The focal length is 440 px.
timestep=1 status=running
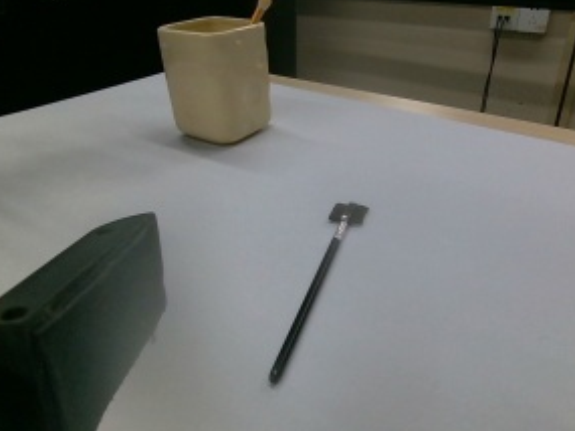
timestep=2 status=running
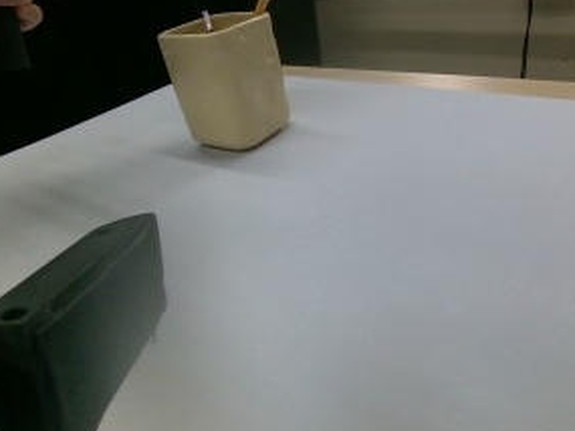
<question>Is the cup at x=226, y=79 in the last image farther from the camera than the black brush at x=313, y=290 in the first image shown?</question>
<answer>Yep</answer>
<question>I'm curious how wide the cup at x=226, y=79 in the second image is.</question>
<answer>3.8 inches</answer>
